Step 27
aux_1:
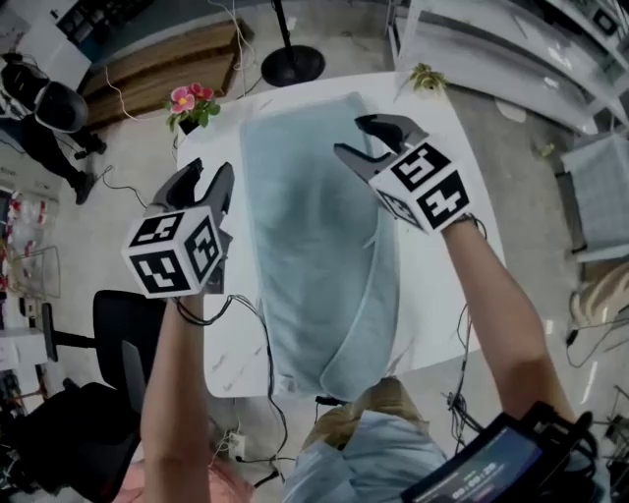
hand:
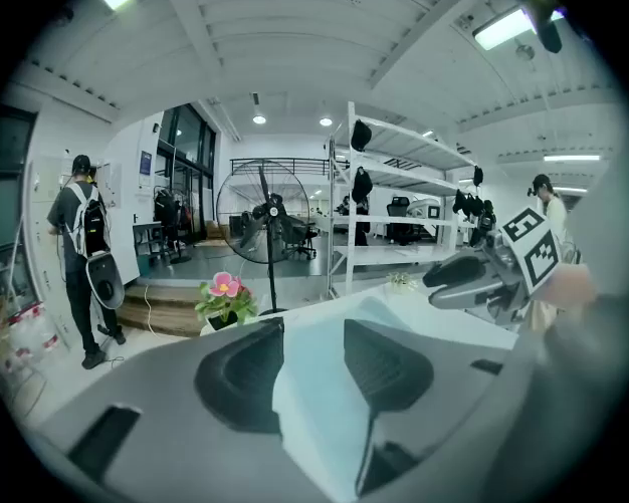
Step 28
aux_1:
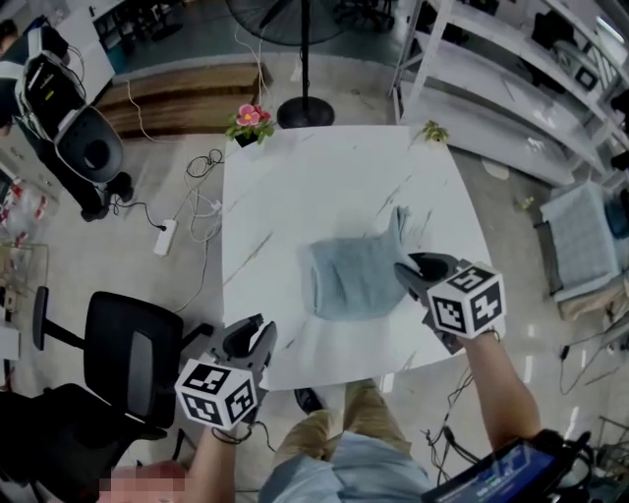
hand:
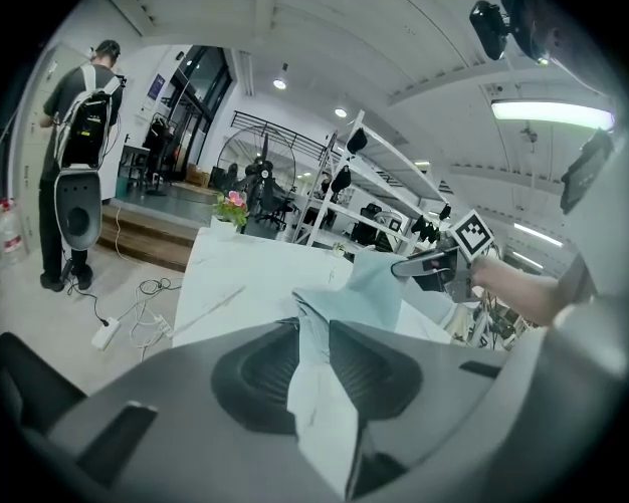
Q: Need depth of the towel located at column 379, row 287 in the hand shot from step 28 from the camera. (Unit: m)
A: 0.29
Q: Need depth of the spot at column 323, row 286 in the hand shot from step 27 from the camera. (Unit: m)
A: 1.93
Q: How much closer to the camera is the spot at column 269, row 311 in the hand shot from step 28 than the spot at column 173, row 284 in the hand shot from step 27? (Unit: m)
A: 1.27
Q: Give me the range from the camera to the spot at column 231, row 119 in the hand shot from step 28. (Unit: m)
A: 4.56
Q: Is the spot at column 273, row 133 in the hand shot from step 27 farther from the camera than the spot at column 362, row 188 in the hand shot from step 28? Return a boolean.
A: True
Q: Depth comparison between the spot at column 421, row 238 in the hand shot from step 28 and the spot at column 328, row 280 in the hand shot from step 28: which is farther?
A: spot at column 421, row 238 in the hand shot from step 28
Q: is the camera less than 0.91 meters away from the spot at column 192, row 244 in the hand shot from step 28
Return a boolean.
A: False
